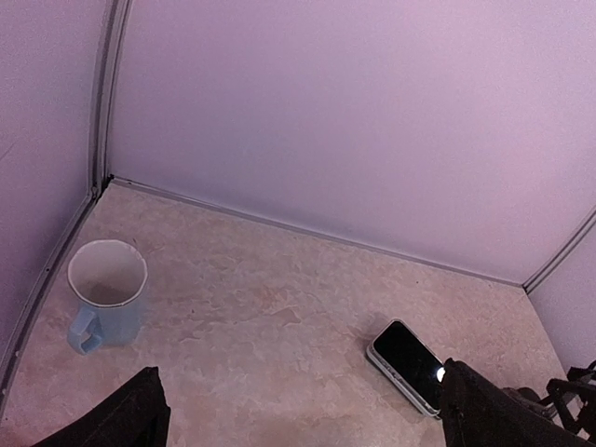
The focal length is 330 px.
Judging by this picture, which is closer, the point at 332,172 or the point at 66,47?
the point at 66,47

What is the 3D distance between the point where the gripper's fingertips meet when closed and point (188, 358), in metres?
0.317

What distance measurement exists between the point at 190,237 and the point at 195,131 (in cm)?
17.1

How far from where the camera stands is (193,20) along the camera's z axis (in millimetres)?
383

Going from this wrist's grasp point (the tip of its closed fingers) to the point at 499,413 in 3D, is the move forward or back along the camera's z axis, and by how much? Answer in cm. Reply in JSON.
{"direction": "back", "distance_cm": 3.5}

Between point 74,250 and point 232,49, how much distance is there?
364mm

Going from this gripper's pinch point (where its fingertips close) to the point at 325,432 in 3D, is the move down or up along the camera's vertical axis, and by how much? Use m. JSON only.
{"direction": "down", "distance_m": 0.206}

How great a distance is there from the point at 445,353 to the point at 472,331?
0.120 meters

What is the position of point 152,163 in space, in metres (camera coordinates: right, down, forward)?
(-0.257, -0.107, 0.531)

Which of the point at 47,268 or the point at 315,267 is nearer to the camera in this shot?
the point at 47,268

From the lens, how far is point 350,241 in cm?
66.1

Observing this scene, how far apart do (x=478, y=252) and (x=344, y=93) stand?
533mm

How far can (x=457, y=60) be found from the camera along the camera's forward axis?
0.440 m

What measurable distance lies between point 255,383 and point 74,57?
467mm

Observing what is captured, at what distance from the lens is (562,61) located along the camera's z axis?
425mm

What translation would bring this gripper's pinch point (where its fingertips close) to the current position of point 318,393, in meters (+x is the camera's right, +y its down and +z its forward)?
(0.025, 0.169, 0.295)

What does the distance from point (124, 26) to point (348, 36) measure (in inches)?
12.85

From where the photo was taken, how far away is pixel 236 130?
0.506 meters

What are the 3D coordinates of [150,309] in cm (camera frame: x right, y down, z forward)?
(-19.1, 11.0, 38.6)

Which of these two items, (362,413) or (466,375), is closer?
(466,375)

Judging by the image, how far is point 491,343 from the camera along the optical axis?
0.589 metres

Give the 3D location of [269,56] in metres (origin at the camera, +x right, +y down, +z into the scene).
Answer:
(-0.042, -0.242, 0.431)

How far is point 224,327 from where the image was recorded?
1.352 ft

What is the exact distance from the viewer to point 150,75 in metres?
0.431

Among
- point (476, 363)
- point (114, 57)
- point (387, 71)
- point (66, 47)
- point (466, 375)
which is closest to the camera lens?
point (466, 375)

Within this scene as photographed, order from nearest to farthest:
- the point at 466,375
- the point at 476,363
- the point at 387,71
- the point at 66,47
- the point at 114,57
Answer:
the point at 466,375 < the point at 66,47 < the point at 114,57 < the point at 387,71 < the point at 476,363

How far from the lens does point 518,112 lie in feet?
1.636
